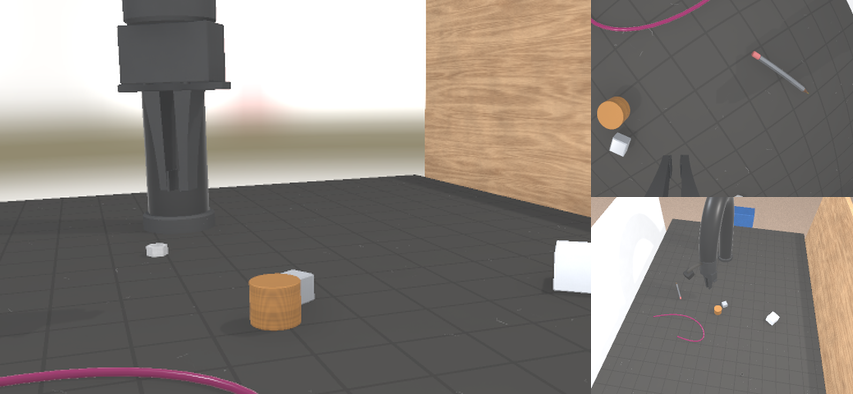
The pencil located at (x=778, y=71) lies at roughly 25.7 centimetres from the camera.
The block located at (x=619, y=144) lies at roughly 22.0 centimetres from the camera.
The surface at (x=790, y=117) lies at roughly 28.6 centimetres from the camera.
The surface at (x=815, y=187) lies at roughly 33.9 centimetres from the camera.
